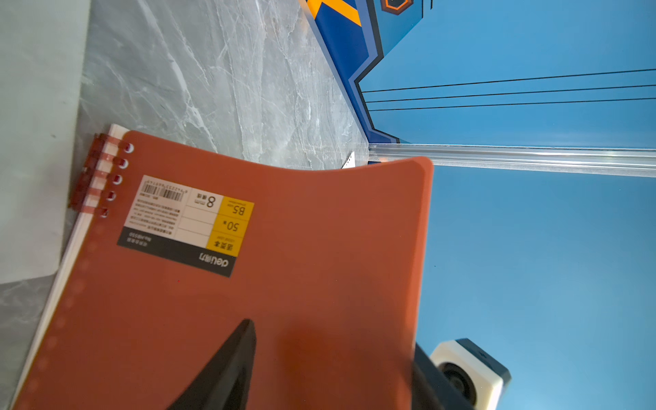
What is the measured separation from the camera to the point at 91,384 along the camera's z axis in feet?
0.363

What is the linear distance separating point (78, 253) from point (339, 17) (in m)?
0.410

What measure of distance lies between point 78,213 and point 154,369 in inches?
3.67

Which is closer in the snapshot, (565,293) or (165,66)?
(165,66)

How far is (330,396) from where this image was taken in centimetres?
8.2

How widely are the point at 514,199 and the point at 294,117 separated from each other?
0.617m

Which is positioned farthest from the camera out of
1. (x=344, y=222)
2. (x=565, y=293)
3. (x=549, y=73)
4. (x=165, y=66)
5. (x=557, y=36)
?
(x=565, y=293)

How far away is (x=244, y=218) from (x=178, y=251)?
0.128 feet

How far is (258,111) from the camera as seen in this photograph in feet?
0.823

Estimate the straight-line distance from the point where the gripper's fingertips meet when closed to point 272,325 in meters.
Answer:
0.021

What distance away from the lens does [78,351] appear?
4.59 inches

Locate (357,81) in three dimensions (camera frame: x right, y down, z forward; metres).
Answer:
(0.078, -0.241, 0.490)

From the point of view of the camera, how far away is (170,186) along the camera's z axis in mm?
128

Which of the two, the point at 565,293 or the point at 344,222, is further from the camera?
the point at 565,293

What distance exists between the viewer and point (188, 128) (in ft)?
0.600

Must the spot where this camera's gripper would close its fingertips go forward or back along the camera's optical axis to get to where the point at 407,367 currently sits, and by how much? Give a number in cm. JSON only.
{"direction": "back", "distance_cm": 1.8}

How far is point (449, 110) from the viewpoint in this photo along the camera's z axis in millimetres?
513

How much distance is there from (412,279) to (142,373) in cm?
12.7

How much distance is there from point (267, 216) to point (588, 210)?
2.538ft

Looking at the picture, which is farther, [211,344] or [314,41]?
[314,41]

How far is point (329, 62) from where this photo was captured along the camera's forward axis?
401 millimetres

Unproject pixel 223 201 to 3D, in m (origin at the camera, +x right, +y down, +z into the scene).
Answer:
(-0.050, 0.000, 0.118)

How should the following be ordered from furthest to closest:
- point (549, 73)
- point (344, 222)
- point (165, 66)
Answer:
point (549, 73) > point (165, 66) > point (344, 222)

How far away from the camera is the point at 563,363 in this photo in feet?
1.617

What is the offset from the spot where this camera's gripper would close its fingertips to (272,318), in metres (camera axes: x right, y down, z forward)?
(-0.021, -0.004, 0.001)

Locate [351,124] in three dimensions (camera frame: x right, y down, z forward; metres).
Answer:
(0.070, -0.167, 0.529)

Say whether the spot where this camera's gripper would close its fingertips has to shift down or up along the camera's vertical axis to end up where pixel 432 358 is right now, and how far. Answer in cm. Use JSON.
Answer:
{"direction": "down", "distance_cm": 4.8}
